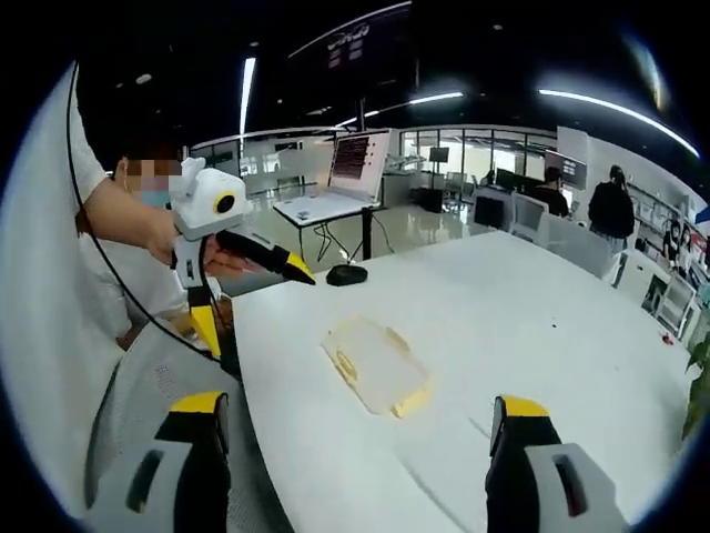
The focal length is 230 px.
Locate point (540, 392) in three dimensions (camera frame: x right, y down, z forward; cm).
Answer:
(29.4, 17.4, 25.5)

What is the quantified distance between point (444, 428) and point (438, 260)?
1.705 feet

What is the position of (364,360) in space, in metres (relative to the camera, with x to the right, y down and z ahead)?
(0.013, 0.122, 0.357)

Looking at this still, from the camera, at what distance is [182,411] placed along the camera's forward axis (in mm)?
67

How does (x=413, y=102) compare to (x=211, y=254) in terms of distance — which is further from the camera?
(x=413, y=102)

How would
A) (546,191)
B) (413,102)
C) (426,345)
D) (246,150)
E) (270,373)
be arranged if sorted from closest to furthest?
(270,373)
(426,345)
(546,191)
(413,102)
(246,150)

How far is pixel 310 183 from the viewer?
4957 mm

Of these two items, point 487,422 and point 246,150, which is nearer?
point 487,422

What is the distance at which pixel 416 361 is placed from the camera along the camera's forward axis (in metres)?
0.35

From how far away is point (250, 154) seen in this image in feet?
14.73

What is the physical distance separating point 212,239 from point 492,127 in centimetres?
603.8

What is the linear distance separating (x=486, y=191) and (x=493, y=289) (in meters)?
4.10

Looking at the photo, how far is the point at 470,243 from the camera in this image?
0.81 metres

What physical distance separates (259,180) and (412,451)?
561.9 centimetres

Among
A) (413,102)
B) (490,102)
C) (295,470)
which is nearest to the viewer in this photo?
(295,470)

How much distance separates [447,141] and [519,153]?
6.228 feet

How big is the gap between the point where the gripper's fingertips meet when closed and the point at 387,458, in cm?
17.4

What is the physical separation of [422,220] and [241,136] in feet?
15.05

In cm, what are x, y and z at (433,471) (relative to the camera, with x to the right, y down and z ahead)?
(8.8, 21.5, 19.3)

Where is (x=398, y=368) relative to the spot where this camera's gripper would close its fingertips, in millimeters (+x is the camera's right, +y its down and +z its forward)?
(55, 76, 212)

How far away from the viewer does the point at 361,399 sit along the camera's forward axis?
29.4 centimetres

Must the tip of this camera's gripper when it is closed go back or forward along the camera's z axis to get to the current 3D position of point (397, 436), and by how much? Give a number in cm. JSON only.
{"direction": "forward", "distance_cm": 11.2}

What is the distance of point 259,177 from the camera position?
465.8 cm

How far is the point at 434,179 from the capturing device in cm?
488.4

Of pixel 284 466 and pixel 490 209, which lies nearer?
pixel 284 466

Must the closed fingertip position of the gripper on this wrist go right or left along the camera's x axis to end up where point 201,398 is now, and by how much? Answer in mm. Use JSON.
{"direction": "left", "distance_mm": 84}

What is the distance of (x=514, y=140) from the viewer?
3.58 meters
